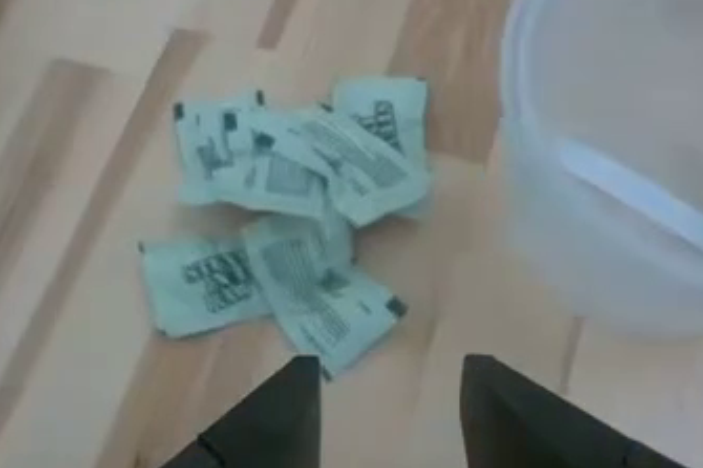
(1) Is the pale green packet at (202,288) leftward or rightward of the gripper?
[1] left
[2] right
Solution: 1
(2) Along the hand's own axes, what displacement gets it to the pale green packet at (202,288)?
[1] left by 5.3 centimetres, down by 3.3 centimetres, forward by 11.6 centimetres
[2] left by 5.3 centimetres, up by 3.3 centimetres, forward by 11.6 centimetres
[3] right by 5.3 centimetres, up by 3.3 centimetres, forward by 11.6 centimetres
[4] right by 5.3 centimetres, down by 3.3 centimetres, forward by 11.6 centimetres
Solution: 1
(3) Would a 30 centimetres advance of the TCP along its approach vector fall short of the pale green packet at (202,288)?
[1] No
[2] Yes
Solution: 1
